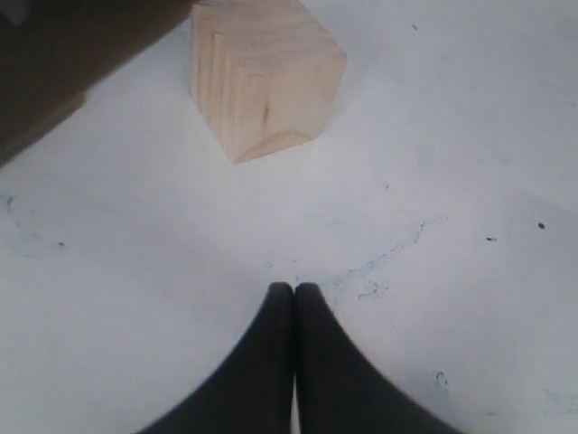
Query: What's the distance to point (x=557, y=95) from the camera position? A rough figure will do.
Result: 0.36 m
Query: Please give distance of point (x=547, y=420) from point (x=462, y=146). A rough figure will do.
Result: 0.17 m
Query: I want to know how far point (x=547, y=420) is from the camera. A rough figure will do.
Result: 0.20 m
Query: depth of point (x=209, y=406)
A rough figure will do.
Result: 0.07 m
Query: Work out how far point (x=454, y=290) is from the camera's viewpoint. A rough figure will do.
Result: 0.23 m
